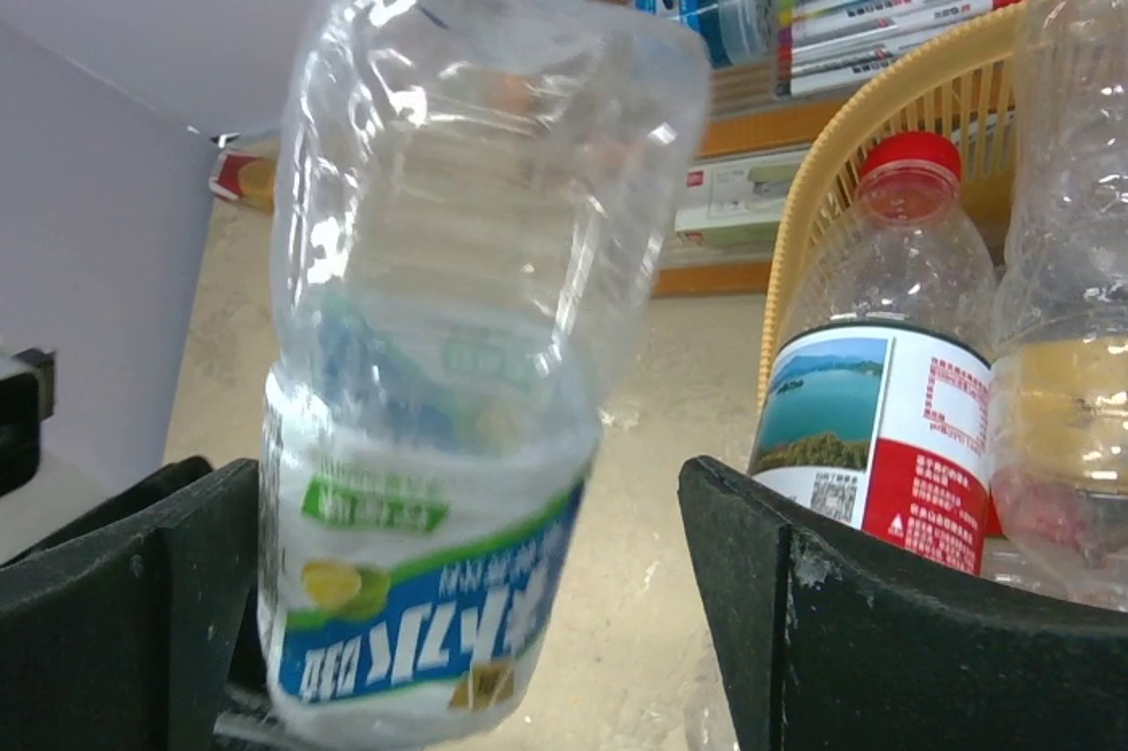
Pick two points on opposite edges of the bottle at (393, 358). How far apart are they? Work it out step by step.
Physical span ≈ 5.5 cm
Edge pixels: (277, 333), (599, 404)
Span in the image = √((599 - 277)² + (404 - 333)²) = 330 px
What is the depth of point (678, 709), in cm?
51.6
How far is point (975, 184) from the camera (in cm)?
25.0
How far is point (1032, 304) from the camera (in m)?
0.172
